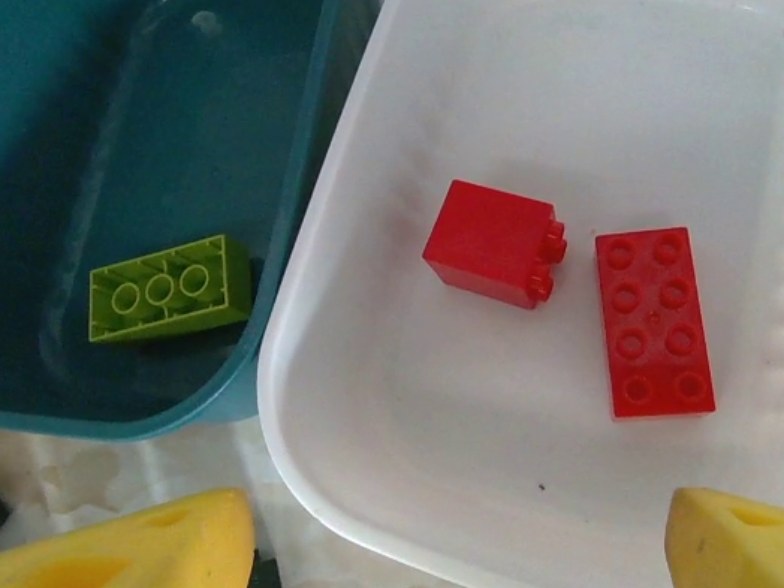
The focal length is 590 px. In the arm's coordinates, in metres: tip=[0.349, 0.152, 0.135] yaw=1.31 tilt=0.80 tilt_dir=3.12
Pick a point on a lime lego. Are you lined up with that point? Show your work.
Lime lego: at (168, 288)
Going straight down, the gripper lands at: (540, 502)
Error right in the picture: about -0.150 m
Error up in the picture: about 0.085 m
Picture right, in the arm's axes = (cos(yaw), sin(yaw)) = (cos(1.31), sin(1.31)) = (0.258, 0.966)
Picture up, in the arm's axes = (-sin(yaw), cos(yaw)) = (-0.966, 0.258)
Move = error right * picture right + error up * picture up = -0.150 * (0.258, 0.966) + 0.085 * (-0.966, 0.258) = (-0.121, -0.123) m
New position = tip + move = (0.349, 0.152) + (-0.121, -0.123) = (0.228, 0.029) m
Length of the move = sqrt((-0.121)^2 + (-0.123)^2) = 0.173 m
Lined up (within 0.02 m)? 0.173 >= 0.02, so no
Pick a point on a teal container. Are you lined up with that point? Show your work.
Teal container: at (68, 23)
Going straight down, the gripper lands at: (540, 502)
Error right in the picture: about -0.209 m
Error up in the picture: about 0.215 m
Picture right, in the arm's axes = (cos(yaw), sin(yaw)) = (cos(1.31), sin(1.31)) = (0.258, 0.966)
Picture up, in the arm's axes = (-sin(yaw), cos(yaw)) = (-0.966, 0.258)
Move = error right * picture right + error up * picture up = -0.209 * (0.258, 0.966) + 0.215 * (-0.966, 0.258) = (-0.262, -0.146) m
New position = tip + move = (0.349, 0.152) + (-0.262, -0.146) = (0.087, 0.006) m
Length of the move = sqrt((-0.262)^2 + (-0.146)^2) = 0.300 m
Lined up (within 0.02 m)? 0.300 >= 0.02, so no
